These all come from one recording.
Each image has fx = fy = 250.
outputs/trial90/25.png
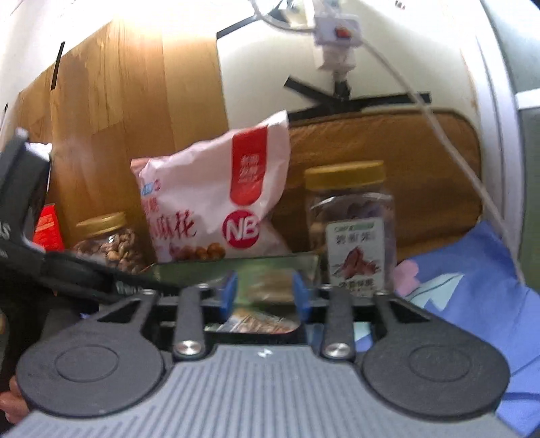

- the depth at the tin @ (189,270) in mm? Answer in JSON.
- {"value_mm": 278}
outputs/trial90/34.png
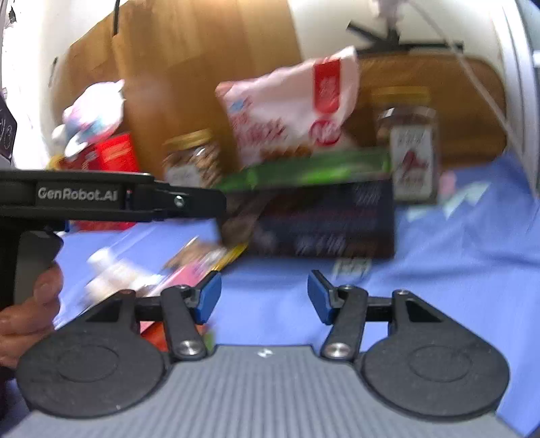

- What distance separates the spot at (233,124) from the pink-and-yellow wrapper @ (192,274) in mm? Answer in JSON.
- {"value_mm": 265}
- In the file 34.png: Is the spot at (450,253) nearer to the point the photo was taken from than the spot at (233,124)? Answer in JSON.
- {"value": true}
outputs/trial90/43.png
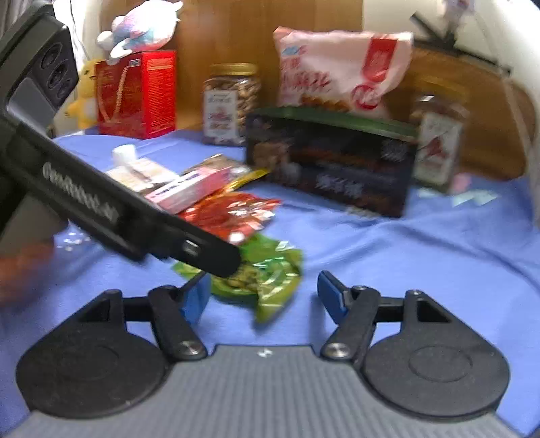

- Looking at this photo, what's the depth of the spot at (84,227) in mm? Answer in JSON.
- {"value_mm": 62}
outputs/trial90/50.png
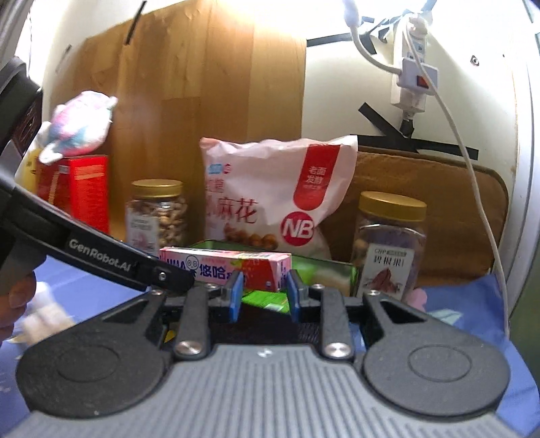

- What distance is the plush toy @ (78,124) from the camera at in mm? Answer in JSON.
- {"value_mm": 356}
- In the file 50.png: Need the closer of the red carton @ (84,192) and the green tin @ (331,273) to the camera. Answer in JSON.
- {"value": "green tin"}
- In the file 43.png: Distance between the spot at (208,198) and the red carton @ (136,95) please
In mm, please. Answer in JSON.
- {"value_mm": 357}
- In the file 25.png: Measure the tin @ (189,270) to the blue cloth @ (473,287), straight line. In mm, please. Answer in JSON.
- {"value_mm": 329}
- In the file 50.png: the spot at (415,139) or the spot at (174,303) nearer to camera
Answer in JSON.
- {"value": "spot at (174,303)"}
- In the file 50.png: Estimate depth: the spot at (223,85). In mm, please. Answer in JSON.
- {"value_mm": 379}
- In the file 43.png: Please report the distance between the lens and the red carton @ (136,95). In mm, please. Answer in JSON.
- {"value_mm": 430}
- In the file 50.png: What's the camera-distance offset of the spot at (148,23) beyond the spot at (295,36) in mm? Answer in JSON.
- {"value_mm": 53}
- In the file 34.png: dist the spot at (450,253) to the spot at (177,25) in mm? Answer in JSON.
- {"value_mm": 572}
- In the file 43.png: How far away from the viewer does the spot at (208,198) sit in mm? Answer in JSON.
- {"value_mm": 253}
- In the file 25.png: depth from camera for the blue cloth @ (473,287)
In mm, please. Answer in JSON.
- {"value_mm": 198}
